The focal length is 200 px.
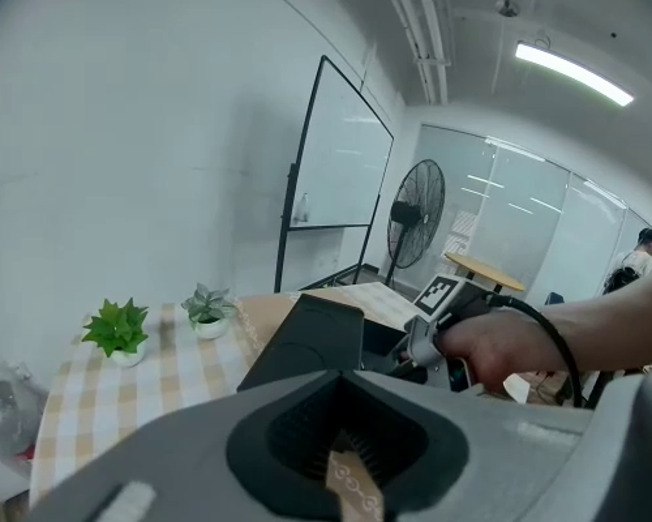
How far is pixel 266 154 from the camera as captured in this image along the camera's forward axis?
1043 millimetres

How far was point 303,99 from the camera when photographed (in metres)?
1.06

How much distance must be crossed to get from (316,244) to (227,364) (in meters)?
1.48

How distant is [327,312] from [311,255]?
1374 millimetres

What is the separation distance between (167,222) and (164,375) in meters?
0.77

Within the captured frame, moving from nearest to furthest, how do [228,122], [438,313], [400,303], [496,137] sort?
1. [438,313]
2. [400,303]
3. [228,122]
4. [496,137]

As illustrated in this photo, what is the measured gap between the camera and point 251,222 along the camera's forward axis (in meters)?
1.13

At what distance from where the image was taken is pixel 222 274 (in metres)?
1.08

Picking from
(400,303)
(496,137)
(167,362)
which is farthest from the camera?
(496,137)

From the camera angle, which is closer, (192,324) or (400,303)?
(192,324)

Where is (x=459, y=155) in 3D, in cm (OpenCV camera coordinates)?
(170.7, -139.2, 209.5)

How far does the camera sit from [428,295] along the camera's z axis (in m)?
0.23

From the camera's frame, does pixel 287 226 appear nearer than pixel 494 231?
Yes

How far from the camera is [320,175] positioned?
1034 mm

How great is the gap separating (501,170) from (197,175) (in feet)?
9.99

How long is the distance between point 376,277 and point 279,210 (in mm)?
1929

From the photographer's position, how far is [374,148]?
55.80 inches

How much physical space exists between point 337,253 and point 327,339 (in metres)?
1.82

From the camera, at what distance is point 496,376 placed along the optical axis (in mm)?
124

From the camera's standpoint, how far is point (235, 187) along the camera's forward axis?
97.2 centimetres

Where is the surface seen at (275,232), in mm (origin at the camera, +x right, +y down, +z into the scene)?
(-340, -191, 1315)

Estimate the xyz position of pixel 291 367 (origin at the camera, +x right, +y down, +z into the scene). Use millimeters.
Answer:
(-47, 139, 237)

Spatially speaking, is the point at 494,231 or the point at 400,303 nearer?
the point at 400,303
